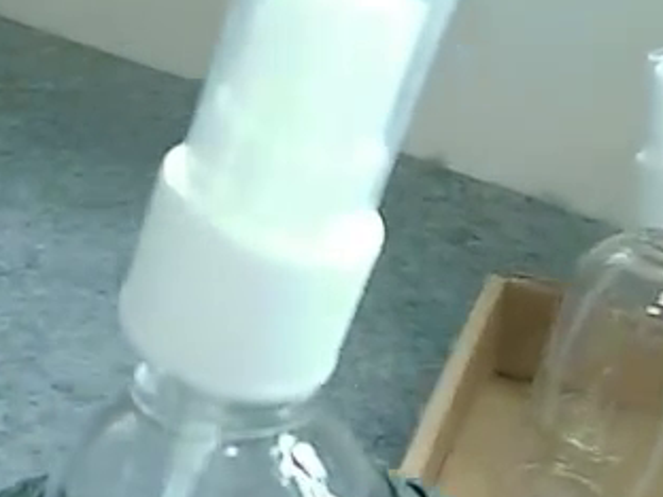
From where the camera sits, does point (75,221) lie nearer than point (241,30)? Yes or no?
No
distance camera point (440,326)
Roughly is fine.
The camera is 39 centimeters from point (440,326).
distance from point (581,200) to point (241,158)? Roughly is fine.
roughly 42 centimeters
